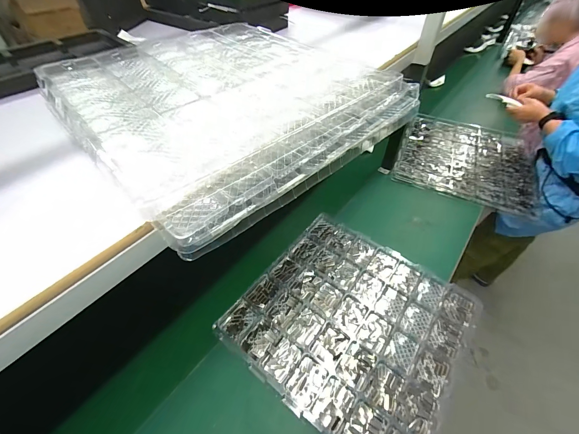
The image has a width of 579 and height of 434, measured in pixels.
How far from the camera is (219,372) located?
0.633 meters

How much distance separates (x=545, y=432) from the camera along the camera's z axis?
122.9 centimetres

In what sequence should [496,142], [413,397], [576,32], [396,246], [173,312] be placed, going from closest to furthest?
[413,397]
[173,312]
[396,246]
[496,142]
[576,32]

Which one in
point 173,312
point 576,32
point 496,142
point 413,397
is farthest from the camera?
point 576,32

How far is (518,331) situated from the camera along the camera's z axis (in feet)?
4.920

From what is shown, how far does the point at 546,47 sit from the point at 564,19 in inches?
5.53

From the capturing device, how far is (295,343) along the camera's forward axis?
66.6 centimetres

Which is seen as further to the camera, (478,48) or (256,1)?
(478,48)

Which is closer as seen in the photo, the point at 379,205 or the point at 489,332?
the point at 379,205

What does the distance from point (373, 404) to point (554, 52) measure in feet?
6.605

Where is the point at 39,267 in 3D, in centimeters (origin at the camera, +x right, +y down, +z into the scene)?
(-44.0, 8.9, 48.3)

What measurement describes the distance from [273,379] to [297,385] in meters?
0.053

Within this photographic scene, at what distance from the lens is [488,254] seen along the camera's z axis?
136.9 cm

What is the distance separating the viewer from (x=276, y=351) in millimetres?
654

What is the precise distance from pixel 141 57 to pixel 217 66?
17.8cm

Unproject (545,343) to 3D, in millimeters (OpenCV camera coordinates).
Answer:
(1346, 667, 1443)

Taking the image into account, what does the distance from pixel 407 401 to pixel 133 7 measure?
4.587 feet

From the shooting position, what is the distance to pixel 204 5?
0.835 m

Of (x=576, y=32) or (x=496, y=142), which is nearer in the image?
(x=496, y=142)

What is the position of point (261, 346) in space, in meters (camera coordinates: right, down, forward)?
(-0.068, 0.313, 0.659)

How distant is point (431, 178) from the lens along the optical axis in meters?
1.057

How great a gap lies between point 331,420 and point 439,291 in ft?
1.426

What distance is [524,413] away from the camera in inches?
51.55
